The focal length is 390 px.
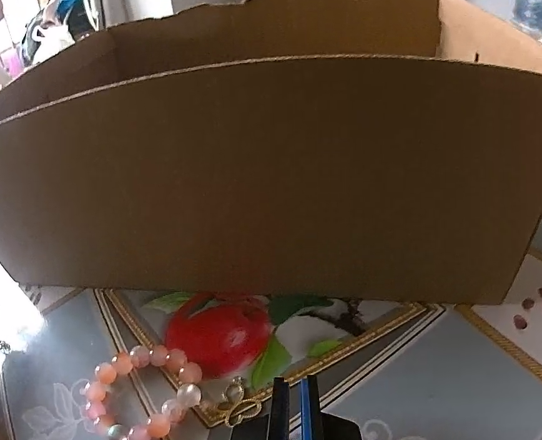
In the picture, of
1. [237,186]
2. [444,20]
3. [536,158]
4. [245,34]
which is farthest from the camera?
[245,34]

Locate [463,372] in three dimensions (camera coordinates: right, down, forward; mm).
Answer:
(79, 61, 137)

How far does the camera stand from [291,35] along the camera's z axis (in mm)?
304

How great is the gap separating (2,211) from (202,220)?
0.121 meters

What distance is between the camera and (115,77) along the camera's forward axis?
0.339 meters

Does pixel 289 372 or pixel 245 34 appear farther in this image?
pixel 245 34

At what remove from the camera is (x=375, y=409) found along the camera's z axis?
13.3 cm

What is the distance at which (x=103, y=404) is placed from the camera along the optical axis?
0.499 ft

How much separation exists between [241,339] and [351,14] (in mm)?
264

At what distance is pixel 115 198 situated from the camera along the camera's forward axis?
6.08 inches

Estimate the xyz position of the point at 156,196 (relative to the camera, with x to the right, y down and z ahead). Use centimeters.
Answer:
(-4.5, -1.0, 15.0)

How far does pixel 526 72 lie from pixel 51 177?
17.9 centimetres

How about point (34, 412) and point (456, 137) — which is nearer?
point (456, 137)

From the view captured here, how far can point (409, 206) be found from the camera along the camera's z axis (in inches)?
5.15

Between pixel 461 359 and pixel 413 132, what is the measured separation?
0.098m

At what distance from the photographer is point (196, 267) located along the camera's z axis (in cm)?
17.8

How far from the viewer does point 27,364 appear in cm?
17.7

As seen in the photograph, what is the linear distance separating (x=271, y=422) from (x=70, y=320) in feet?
0.515

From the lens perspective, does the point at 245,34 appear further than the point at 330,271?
Yes

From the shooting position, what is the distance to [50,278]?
0.214 metres

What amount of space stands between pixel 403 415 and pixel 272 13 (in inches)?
12.00

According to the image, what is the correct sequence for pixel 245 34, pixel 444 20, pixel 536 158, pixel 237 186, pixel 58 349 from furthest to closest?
1. pixel 245 34
2. pixel 444 20
3. pixel 58 349
4. pixel 237 186
5. pixel 536 158

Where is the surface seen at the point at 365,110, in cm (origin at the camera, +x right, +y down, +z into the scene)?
(2.7, -3.3, 11.0)
